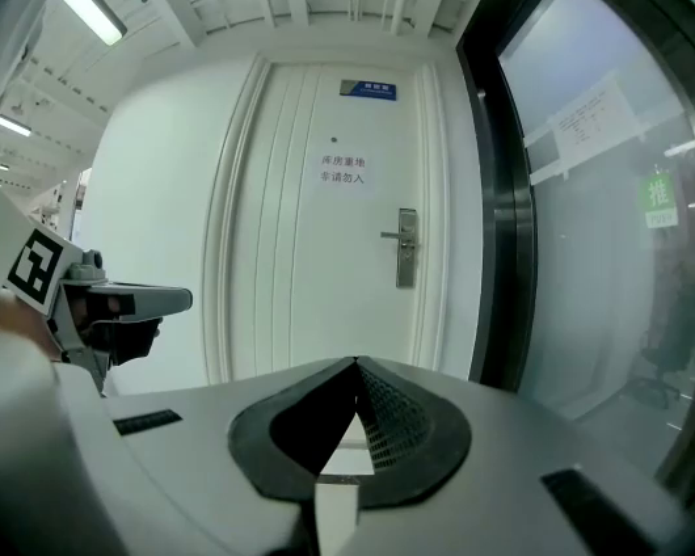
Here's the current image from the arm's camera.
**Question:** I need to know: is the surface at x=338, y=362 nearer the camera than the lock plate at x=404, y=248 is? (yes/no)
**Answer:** Yes

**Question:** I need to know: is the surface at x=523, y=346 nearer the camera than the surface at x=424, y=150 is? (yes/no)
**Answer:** Yes

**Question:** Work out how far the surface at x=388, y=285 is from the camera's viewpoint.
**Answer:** 80.9cm from the camera.

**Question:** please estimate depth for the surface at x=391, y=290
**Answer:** Around 80.9cm.

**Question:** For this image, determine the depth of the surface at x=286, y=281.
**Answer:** Maybe 81.1cm.

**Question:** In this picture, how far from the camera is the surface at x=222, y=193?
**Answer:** I'd estimate 74.8cm.

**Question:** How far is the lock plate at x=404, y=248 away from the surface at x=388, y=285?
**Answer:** They're about 16.7cm apart.

